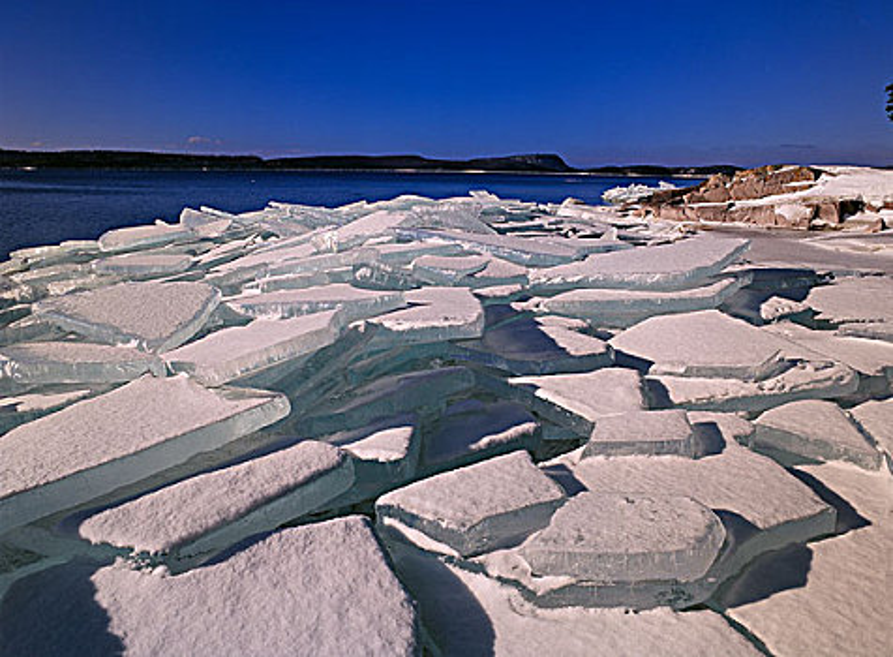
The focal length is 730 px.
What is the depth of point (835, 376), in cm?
246.4
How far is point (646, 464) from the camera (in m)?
2.016
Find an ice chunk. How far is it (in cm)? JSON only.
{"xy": [226, 504], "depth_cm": 175.4}
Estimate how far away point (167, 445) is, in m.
1.912
